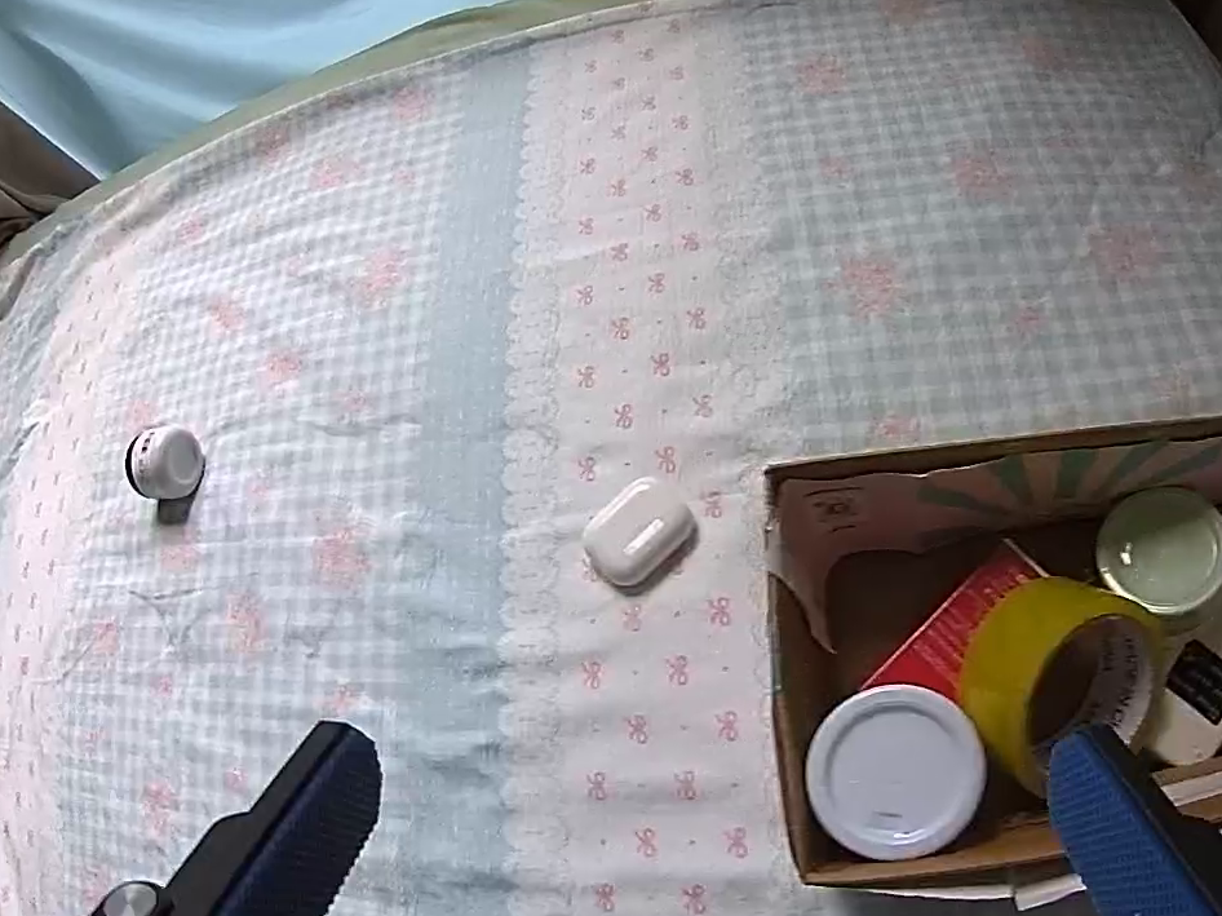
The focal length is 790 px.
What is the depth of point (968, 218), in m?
0.445
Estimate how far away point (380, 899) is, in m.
0.381
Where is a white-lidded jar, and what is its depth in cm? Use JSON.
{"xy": [891, 766], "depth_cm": 27.3}
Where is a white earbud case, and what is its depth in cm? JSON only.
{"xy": [637, 529], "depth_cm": 41.1}
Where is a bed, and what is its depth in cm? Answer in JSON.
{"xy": [579, 270], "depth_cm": 48.7}
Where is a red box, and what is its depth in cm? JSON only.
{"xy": [934, 634], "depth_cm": 33.5}
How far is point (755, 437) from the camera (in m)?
0.425
